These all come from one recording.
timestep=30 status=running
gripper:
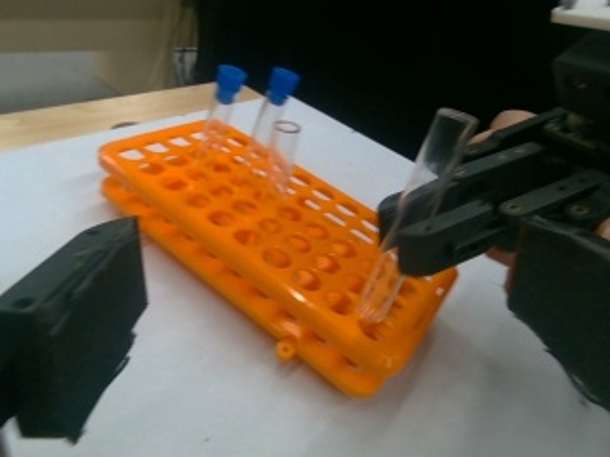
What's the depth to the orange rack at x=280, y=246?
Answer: 10.0 inches.
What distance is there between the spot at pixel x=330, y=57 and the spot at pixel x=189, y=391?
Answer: 47.2 inches.
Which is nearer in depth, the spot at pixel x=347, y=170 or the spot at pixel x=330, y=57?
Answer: The spot at pixel x=347, y=170.
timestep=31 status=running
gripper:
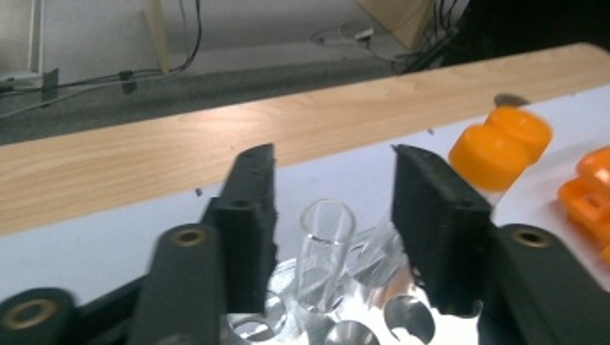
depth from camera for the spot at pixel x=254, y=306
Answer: 3.3 inches.
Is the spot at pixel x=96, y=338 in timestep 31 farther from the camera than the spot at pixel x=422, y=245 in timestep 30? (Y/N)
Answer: N.
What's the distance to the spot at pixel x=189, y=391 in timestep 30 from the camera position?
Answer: 8.5 inches.
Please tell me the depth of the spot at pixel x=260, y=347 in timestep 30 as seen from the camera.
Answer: 9.9 inches.
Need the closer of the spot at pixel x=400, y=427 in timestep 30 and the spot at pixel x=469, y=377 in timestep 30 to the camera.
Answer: The spot at pixel x=400, y=427 in timestep 30.
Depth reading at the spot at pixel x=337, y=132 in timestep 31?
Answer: 13.6 inches.
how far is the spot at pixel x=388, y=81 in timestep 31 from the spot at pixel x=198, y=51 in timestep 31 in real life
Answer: 55.0 inches.
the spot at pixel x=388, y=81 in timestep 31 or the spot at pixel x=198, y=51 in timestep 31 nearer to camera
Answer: The spot at pixel x=388, y=81 in timestep 31.
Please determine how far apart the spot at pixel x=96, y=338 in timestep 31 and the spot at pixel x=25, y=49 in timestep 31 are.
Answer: 72.4 inches.
